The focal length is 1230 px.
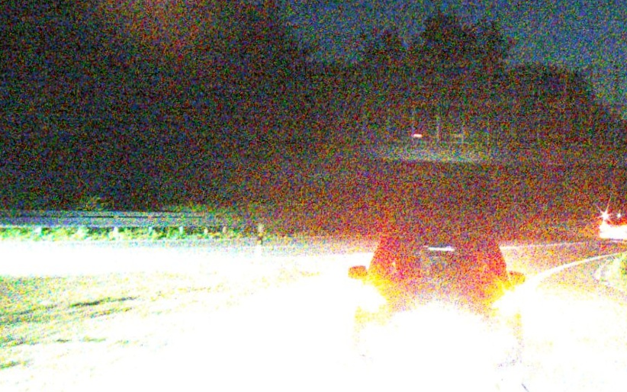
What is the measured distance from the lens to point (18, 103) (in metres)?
61.0

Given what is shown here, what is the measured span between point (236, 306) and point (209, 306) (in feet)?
1.48

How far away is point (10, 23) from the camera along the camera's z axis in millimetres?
62660

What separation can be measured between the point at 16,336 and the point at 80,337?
41.7 inches

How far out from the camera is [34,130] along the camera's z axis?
61.9m

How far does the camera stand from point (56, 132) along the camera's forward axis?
6315 centimetres

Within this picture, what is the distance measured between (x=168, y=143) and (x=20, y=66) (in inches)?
371

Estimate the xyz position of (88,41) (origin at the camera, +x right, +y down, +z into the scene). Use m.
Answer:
(-12.63, -8.31, 71.26)

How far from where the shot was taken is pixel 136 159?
2882 inches

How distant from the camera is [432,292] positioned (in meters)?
10.3

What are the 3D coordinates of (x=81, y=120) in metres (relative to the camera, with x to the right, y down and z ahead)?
(-12.75, -3.94, 69.55)

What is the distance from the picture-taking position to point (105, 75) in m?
70.1

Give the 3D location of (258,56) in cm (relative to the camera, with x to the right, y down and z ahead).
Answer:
(-337, -834, 7796)

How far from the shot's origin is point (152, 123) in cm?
7608

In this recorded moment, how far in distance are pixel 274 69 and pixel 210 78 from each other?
502cm

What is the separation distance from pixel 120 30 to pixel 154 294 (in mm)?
52332

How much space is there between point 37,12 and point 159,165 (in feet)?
54.5

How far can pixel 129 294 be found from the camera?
878 inches
